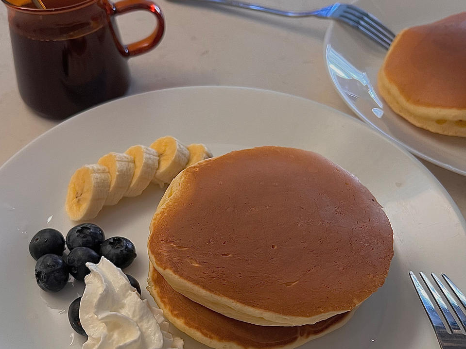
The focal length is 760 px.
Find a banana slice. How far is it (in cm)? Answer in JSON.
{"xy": [87, 191], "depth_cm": 42.6}
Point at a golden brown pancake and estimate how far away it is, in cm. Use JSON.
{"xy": [272, 237], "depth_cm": 37.7}
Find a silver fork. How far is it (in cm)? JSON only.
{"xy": [325, 12], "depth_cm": 54.4}
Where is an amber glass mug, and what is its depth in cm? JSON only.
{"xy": [71, 37], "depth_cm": 44.4}
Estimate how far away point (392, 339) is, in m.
0.38
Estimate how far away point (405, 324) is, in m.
0.38
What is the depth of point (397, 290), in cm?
39.7
